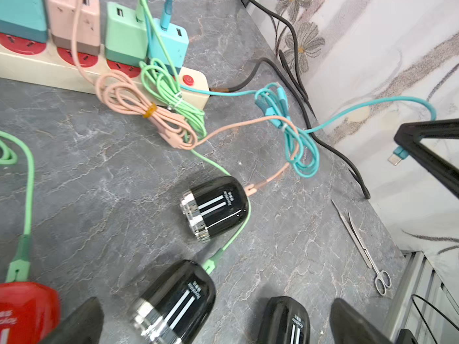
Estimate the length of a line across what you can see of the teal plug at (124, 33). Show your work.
Physical span: about 3.9 cm
Edges: (106, 33), (146, 35)
Apparent span = sqrt((146 - 106)^2 + (35 - 33)^2) = 40 px
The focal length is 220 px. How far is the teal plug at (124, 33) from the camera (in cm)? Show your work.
Depth = focal length * physical span / apparent span = 220 * 3.9 / 40 = 21.4 cm
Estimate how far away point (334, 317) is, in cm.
9.1
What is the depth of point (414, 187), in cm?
45.3
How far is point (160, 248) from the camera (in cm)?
22.1
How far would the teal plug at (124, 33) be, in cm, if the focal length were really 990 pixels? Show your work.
Depth = focal length * physical span / apparent span = 990 * 3.9 / 40 = 96.5 cm
